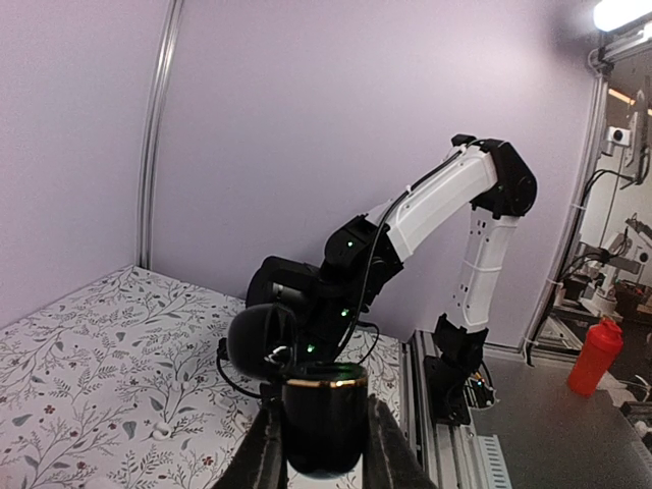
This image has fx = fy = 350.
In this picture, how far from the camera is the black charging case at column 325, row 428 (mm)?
77 millimeters
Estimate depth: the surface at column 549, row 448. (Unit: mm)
425 millimeters
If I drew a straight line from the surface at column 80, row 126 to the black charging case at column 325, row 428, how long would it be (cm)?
73.9 centimeters
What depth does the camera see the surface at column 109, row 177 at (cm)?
68.9 centimeters
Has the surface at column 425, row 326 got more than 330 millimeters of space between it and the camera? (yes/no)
Yes
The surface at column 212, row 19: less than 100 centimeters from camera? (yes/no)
Yes
